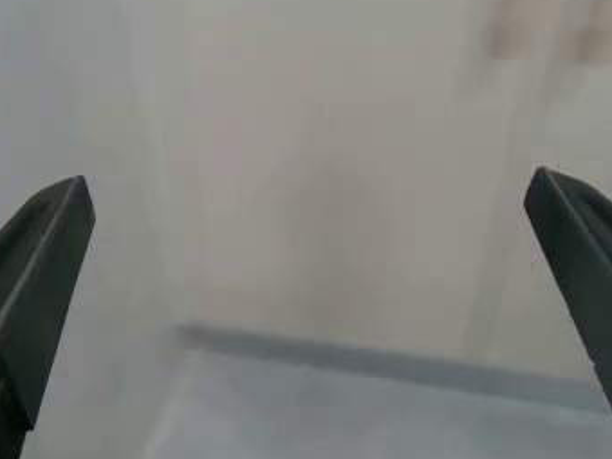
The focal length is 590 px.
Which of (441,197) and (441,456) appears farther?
(441,456)

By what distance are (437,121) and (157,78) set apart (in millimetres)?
303

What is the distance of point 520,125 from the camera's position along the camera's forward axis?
24.03 inches

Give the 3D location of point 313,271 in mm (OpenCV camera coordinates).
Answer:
(9, 54, 762)

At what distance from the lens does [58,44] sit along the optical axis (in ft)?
1.641

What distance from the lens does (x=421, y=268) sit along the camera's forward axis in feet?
2.410

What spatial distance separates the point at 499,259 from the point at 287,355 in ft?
1.231

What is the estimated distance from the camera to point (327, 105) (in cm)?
62.8

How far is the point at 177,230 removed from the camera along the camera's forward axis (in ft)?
2.491

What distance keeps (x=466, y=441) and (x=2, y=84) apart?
725 mm

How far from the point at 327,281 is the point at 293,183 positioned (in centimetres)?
14.8

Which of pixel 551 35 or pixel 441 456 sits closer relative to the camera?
pixel 551 35

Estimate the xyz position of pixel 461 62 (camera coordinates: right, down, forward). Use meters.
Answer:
(0.149, -0.161, 0.582)

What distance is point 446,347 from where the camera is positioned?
80.3 centimetres

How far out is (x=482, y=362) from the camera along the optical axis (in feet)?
2.651

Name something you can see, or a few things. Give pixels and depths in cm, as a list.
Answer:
- floor (380, 447): 82.6 cm
- cabinet doors (417, 102): 61.2 cm

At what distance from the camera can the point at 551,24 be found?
1.801 ft

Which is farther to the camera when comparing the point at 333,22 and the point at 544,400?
the point at 544,400
